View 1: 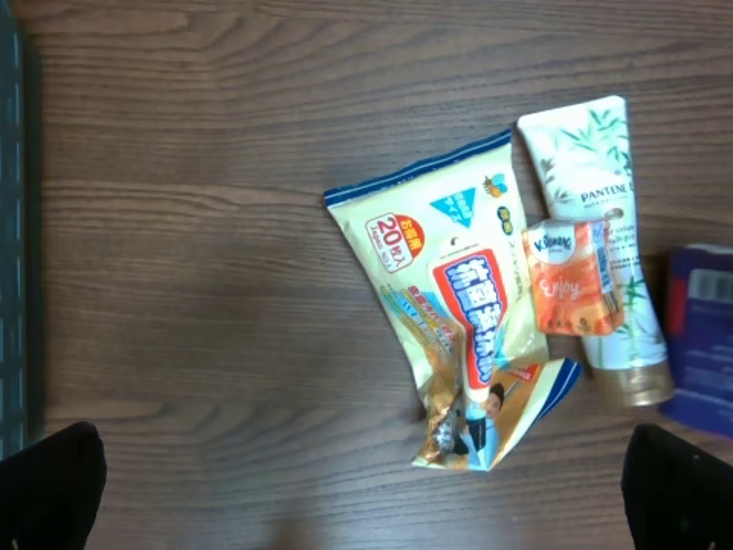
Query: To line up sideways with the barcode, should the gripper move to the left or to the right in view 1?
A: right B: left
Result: A
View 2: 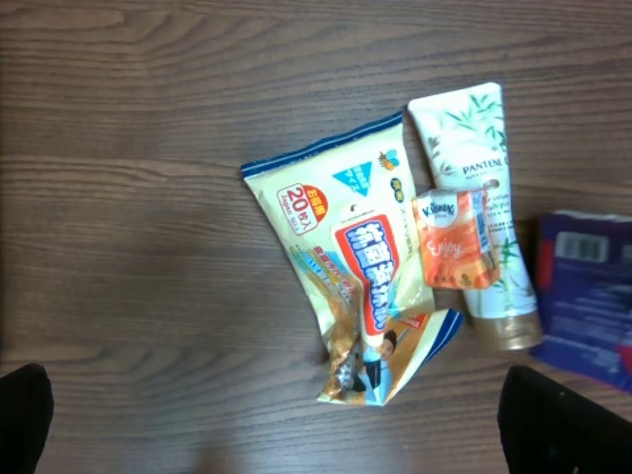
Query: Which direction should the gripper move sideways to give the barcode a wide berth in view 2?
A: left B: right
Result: A
